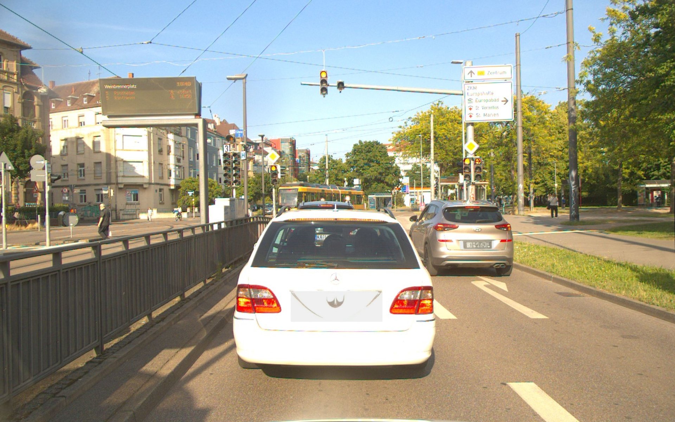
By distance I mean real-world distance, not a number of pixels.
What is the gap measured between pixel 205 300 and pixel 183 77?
12.5 feet

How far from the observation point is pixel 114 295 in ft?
17.4

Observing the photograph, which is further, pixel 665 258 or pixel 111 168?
pixel 111 168

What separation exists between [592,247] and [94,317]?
15.0m

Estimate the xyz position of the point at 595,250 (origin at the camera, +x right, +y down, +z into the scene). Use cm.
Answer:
(686, 111, 1544)

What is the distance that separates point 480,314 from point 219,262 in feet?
15.7

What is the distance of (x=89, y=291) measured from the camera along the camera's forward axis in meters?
4.77

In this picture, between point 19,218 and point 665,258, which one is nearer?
point 665,258

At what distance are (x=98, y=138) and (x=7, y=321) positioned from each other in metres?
78.8

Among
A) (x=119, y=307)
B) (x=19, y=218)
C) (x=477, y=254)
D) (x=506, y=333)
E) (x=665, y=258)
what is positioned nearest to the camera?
(x=119, y=307)

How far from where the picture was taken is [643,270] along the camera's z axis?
421 inches

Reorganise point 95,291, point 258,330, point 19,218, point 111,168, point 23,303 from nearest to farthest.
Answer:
point 23,303, point 258,330, point 95,291, point 19,218, point 111,168

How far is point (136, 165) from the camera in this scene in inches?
2963

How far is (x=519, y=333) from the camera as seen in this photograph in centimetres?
694

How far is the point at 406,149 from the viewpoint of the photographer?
71343mm

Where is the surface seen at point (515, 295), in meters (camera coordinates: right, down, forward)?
(2.96, 1.45, 9.75)

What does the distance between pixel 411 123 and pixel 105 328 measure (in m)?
72.5

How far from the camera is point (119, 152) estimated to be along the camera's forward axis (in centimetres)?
7413

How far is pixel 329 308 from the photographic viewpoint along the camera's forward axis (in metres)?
4.47

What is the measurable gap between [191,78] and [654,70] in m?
13.5

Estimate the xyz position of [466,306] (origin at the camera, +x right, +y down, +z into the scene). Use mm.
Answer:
(1934, 1468, 8871)

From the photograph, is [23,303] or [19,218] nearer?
[23,303]

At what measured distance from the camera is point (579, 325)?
24.2 ft
